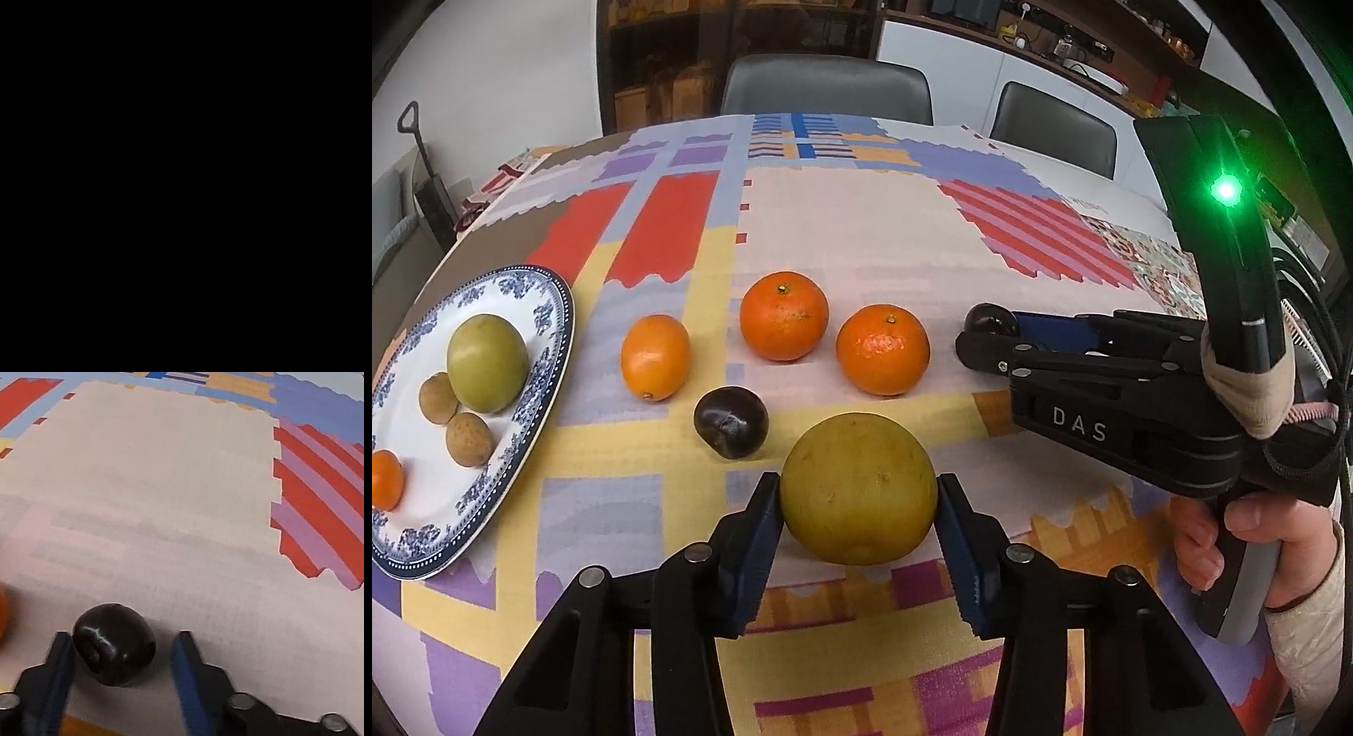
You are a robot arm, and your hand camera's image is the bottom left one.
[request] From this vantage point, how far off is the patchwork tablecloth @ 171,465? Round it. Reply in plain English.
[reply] Close to 8 inches.
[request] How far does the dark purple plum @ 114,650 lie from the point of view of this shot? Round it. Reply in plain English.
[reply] Estimated at 4 inches.
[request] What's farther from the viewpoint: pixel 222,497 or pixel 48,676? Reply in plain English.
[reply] Pixel 222,497 is the farther one.
